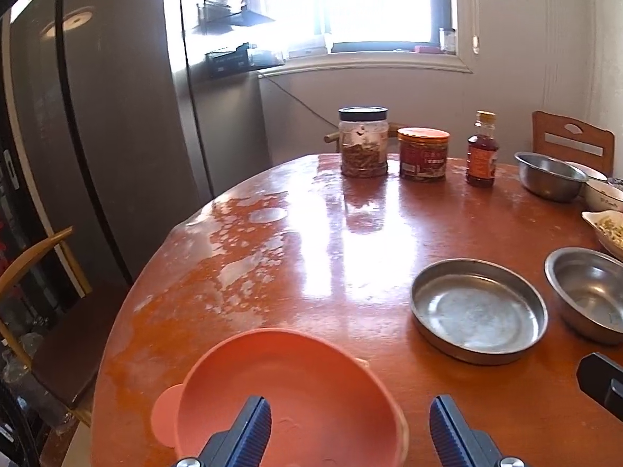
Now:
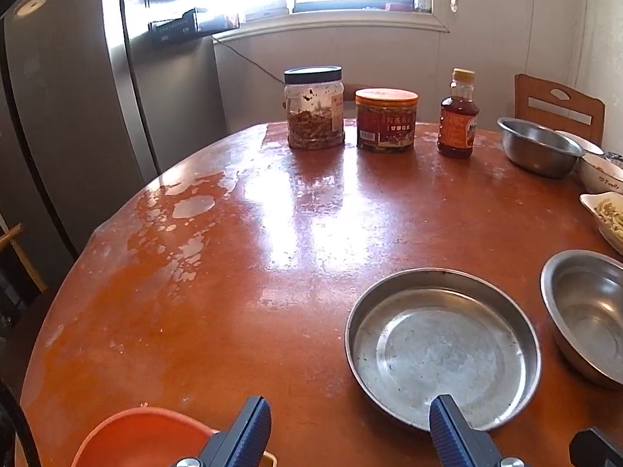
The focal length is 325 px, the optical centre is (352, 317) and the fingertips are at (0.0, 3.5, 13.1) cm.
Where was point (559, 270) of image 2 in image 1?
[560, 261]
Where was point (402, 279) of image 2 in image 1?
[442, 266]
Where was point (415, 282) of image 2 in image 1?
[452, 269]
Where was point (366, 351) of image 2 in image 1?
[421, 312]
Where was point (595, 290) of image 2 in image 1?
[589, 277]
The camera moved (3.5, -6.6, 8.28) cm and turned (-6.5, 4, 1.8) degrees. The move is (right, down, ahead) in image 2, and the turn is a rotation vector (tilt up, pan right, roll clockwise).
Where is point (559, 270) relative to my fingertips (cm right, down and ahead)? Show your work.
Match in image 1: (560, 261)
Lens distortion: too large to triangulate
Estimated depth ~ 23.4 cm
Right of the camera ~ 17.6 cm
Down from the camera ~ -4.0 cm
From the fingertips = (right, down, depth) - fingertips = (17.6, -4.0, 23.4) - (0.0, 3.5, 13.1) = (17.6, -7.5, 10.3) cm
Between the fingers? no
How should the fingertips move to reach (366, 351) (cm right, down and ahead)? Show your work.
Match in image 1: (421, 312)
Lens distortion: small
Corrected for the turn = (421, 312) rotated by (6.5, -4, -1.8) degrees = (397, 273)
Disparity in y = 273 - 351 = -78 px
Pixels from centre = 273 - 317 = -44 px
Depth = (focal length * move down - pixels from centre * move ahead) / disparity = (325 * (-6.6) - (-44) * 8.28) / (-78) = (-2145 - (-364.32)) / (-78) = -1780.68 / (-78) = 22.8 cm
Right of the camera = (x - centre x) * depth / focal length = (366 - 352) * 22.8 / 325 = 1.0 cm
Down from the camera = (y - centre y) * depth / focal length = (351 - 317) * 22.8 / 325 = 2.4 cm
From the fingertips = (right, down, depth) - fingertips = (1.0, 2.4, 22.8) - (0.0, 3.5, 13.1) = (1.0, -1.1, 9.7) cm
Between the fingers? no
